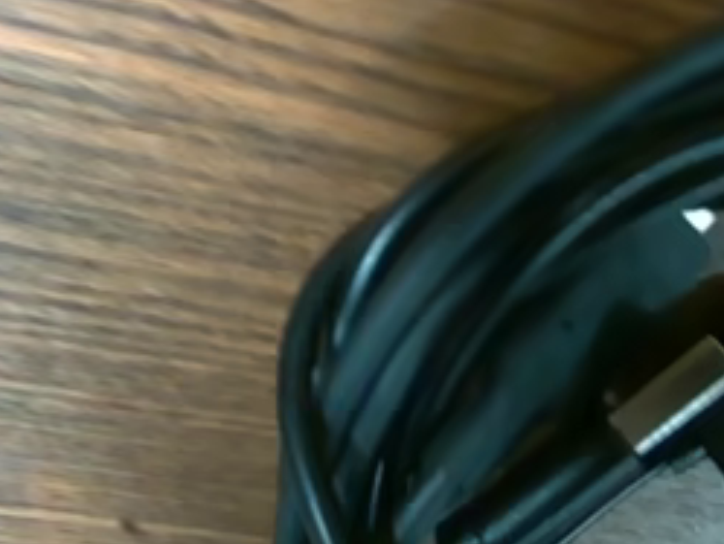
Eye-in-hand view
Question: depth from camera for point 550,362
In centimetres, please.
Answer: 10.1 centimetres

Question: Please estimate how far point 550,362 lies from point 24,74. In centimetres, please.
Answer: 6.0 centimetres

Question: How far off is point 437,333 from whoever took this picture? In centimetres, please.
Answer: 9.4 centimetres

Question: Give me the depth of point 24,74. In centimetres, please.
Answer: 8.6 centimetres

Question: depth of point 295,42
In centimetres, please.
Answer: 8.9 centimetres

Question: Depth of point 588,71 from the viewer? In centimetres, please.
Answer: 9.4 centimetres

